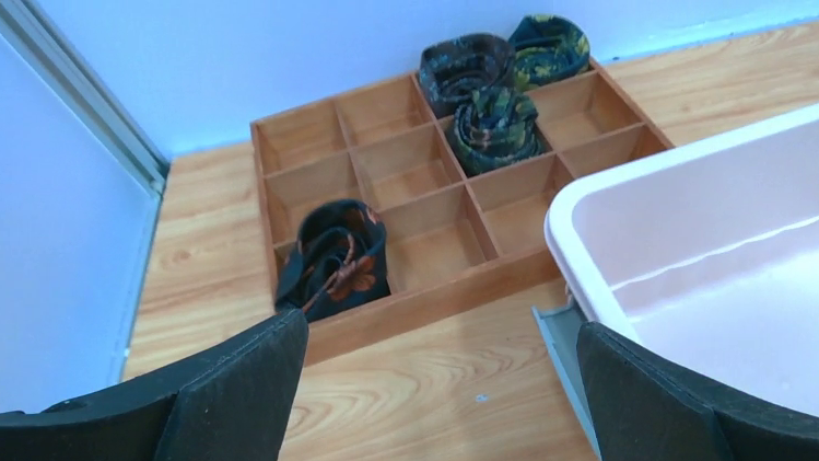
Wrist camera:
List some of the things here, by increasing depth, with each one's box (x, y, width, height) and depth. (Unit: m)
1. rolled dark patterned cloth: [276, 199, 114, 123], 0.354 m
2. rolled dark patterned cloth: [447, 87, 98, 89], 0.397 m
3. wooden compartment organizer: [251, 61, 420, 303], 0.417 m
4. rolled dark patterned cloth: [418, 33, 97, 85], 0.471 m
5. rolled dark patterned cloth: [510, 15, 79, 76], 0.489 m

